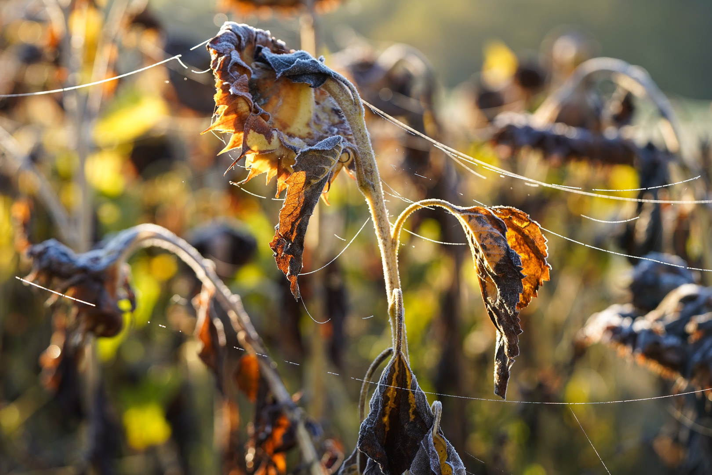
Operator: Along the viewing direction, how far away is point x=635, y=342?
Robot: 38.5in
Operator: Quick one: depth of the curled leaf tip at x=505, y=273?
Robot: 27.1in
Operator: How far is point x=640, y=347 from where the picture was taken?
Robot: 37.9in
